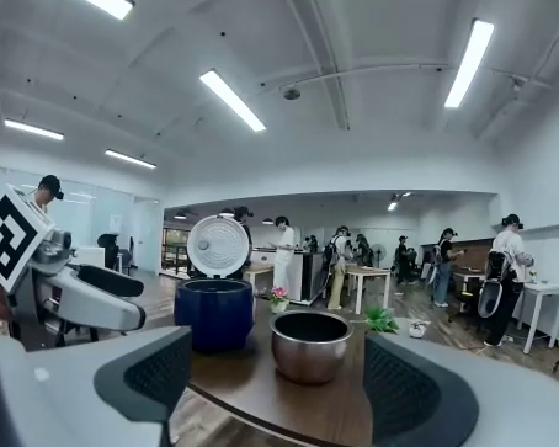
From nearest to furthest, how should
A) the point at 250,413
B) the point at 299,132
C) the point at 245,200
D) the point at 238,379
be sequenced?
the point at 250,413 < the point at 238,379 < the point at 299,132 < the point at 245,200

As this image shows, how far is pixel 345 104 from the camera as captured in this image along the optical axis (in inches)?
105.57

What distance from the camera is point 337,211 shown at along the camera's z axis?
5.58m

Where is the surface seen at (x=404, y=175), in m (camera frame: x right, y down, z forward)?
(2.073, -0.830, 2.765)

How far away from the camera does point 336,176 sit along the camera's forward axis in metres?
3.25

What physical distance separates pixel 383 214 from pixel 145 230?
23.894 ft

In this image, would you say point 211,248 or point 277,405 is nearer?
point 277,405

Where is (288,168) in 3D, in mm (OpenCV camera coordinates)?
(186, -1109, 3672)

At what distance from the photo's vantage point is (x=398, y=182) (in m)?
2.79

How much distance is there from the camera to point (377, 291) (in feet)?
14.12

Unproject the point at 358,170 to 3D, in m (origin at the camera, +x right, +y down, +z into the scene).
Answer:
(1.384, -0.939, 3.100)

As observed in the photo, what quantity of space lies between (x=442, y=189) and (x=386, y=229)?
8.643 ft

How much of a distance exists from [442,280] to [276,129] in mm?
4572

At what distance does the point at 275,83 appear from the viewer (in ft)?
8.49

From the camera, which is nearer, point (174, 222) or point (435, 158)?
point (435, 158)

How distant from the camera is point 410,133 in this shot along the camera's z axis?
9.096 ft

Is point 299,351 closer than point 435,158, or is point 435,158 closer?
point 299,351

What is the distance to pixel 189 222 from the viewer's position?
18.632 ft

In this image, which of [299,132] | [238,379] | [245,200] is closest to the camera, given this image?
[238,379]

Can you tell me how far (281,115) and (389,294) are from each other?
4.63m

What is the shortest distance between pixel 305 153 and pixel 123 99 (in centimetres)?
377.5

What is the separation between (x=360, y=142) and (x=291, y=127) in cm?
140.4

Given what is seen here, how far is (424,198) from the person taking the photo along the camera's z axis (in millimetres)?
4562
